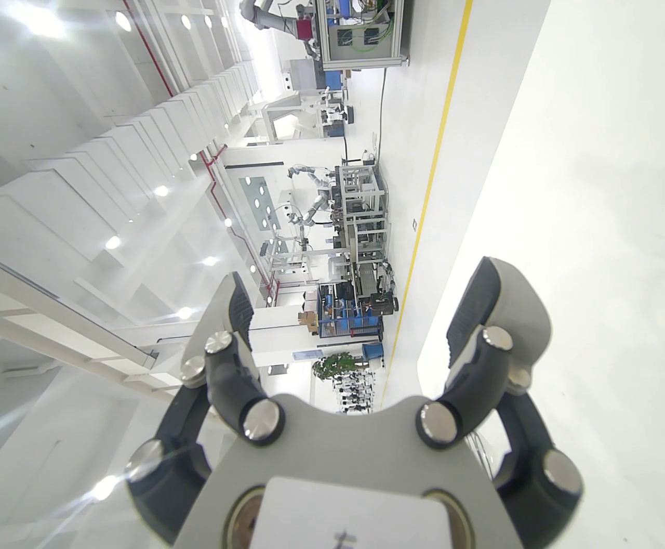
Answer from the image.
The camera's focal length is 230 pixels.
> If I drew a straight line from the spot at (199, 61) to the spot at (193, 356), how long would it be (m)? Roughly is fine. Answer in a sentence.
The actual distance between the spot at (199, 61) and the spot at (193, 356) is close to 7.1 m.
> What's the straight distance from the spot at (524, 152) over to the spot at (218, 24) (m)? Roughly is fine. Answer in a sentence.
The distance separating the spot at (524, 152) and the spot at (218, 24) is roughly 7.9 m.
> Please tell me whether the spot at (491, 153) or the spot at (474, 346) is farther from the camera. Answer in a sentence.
Given the spot at (491, 153) and the spot at (474, 346), the farther one from the lens is the spot at (491, 153).
